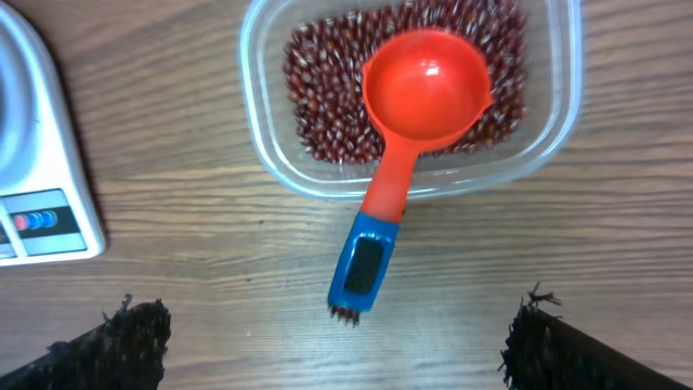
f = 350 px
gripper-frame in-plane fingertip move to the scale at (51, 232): 10 inches to the left / 3 inches down
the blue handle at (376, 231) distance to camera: 7 inches
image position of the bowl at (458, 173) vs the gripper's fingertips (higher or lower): higher
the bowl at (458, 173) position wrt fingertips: 2 inches to the right / 0 inches up / 4 inches forward
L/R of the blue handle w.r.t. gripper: right
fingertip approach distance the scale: 7 inches
